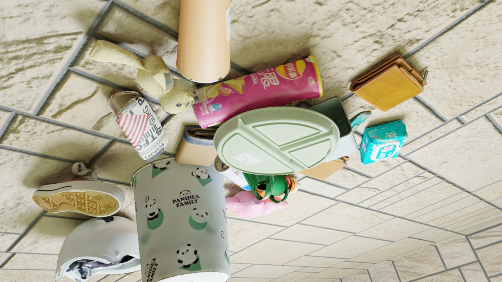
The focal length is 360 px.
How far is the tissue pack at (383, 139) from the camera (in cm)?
87.4
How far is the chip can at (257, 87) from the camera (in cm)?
60.5
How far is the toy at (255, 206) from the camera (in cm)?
100.2
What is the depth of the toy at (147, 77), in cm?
51.0
